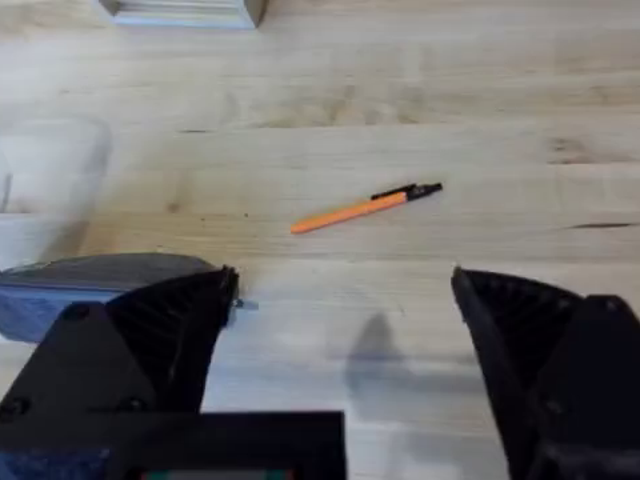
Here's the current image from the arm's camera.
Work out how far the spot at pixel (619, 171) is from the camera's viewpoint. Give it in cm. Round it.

41

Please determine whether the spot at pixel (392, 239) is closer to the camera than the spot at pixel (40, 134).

yep

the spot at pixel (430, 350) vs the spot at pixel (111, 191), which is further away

spot at pixel (111, 191)

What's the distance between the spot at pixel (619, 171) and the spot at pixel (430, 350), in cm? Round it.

23

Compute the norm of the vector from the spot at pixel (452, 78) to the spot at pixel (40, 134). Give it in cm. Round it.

46

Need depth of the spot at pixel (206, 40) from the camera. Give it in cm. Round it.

55

